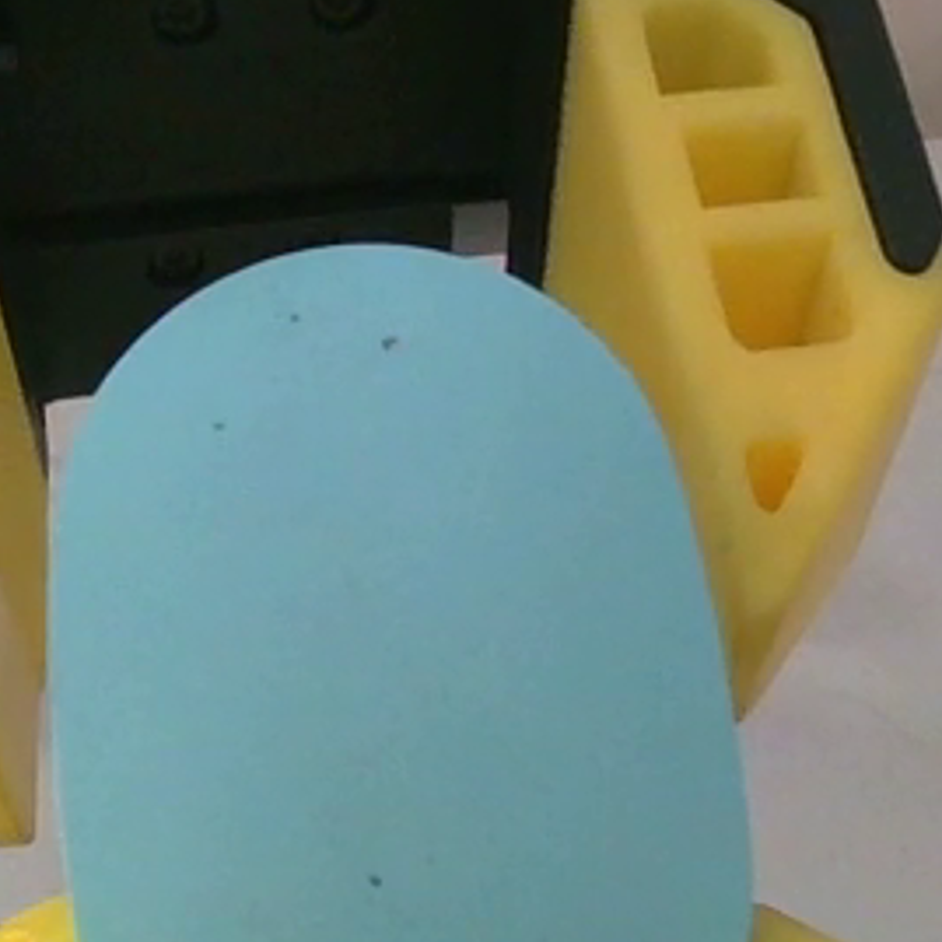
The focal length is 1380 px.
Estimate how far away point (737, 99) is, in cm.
11.4
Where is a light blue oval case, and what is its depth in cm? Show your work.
Pixel: (404, 838)
Edge pixels: (59, 788), (728, 692)
Size in pixels = sqrt((728 - 59)^2 + (788 - 692)^2) = 676 px
Actual size: about 3.8 cm
Depth = focal length * actual size / size in pixels = 1380 * 3.8 / 676 = 7.8 cm
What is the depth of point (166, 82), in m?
0.138
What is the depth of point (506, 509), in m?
0.082
